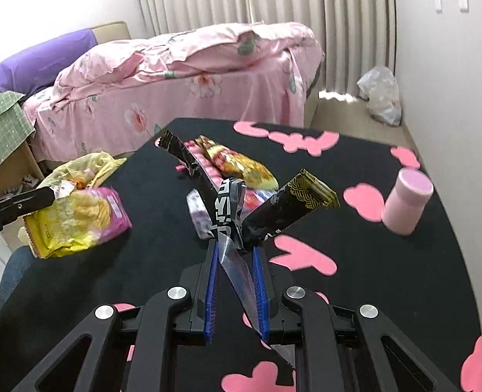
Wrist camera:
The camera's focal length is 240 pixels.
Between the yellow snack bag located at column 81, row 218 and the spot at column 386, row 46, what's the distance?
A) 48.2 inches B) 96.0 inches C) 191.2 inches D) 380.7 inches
B

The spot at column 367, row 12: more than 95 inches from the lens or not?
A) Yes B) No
B

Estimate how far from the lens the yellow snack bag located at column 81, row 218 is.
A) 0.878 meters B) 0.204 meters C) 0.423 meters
B

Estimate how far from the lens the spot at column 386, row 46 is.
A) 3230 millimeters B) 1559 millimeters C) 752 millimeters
B

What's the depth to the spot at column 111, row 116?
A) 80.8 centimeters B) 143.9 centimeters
A

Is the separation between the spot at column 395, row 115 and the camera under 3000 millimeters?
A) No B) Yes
B

